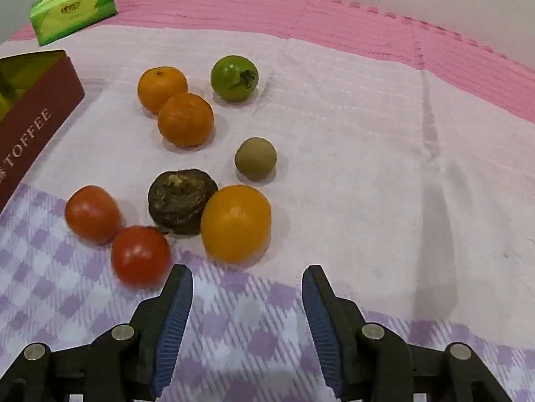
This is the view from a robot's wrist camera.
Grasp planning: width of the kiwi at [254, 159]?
Around 2.4 centimetres.
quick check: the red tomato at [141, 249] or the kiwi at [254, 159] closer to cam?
The red tomato.
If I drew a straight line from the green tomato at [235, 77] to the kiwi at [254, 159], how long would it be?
Around 7.6 centimetres.
